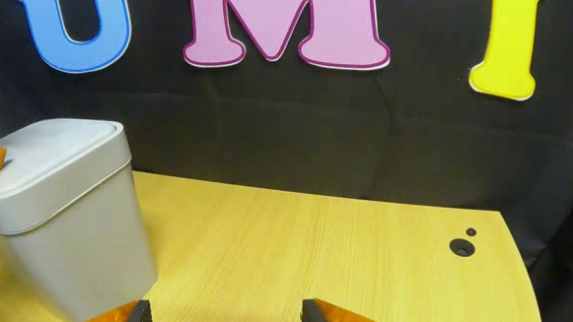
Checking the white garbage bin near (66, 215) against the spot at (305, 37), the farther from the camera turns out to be the spot at (305, 37).
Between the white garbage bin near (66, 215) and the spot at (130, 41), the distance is forty-four centimetres.
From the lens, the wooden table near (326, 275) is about fifty centimetres away.
